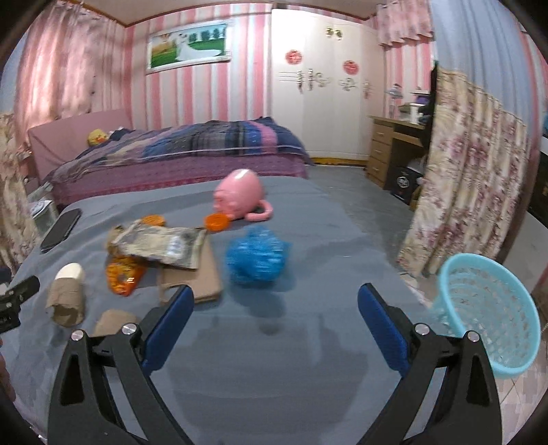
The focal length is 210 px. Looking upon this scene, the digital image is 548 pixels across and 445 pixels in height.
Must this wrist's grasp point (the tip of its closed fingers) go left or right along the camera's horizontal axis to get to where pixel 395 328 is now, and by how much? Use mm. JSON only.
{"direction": "right", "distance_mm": 47}

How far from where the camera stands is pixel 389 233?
1.264 m

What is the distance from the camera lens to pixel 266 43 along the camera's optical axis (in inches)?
85.90

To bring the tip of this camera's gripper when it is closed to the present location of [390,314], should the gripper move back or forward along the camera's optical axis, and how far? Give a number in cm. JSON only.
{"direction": "back", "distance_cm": 5.5}

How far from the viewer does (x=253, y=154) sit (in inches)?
45.64

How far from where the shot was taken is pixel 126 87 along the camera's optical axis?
7.057 feet

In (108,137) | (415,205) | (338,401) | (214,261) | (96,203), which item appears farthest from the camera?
(108,137)

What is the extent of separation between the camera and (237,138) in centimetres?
116.1

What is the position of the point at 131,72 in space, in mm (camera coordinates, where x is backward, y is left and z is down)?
(-2037, 2233, -2373)

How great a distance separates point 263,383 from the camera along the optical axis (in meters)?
0.136

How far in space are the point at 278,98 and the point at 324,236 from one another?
7.919 ft

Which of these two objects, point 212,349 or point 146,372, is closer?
point 146,372

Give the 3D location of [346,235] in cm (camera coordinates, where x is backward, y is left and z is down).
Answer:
(-31.1, -11.1, 1.7)

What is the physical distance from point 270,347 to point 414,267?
3.016 feet

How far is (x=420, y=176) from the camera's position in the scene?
1.516 m

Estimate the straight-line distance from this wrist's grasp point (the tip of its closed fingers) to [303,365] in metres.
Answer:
0.091

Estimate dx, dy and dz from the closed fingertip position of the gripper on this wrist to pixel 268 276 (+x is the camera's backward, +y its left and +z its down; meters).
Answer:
(-0.073, 0.007, 0.014)

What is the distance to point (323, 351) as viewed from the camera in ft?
0.532

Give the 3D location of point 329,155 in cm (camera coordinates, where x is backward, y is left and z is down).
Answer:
(-260.2, -72.6, -90.0)

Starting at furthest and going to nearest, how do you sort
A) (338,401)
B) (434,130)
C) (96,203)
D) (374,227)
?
(374,227)
(434,130)
(96,203)
(338,401)

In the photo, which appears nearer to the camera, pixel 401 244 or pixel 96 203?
pixel 96 203

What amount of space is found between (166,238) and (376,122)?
7.625 feet

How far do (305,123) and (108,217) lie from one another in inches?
98.05

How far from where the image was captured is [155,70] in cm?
213.7

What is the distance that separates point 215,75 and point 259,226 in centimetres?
308.4

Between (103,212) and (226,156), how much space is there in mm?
865

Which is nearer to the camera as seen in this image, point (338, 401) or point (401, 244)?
point (338, 401)
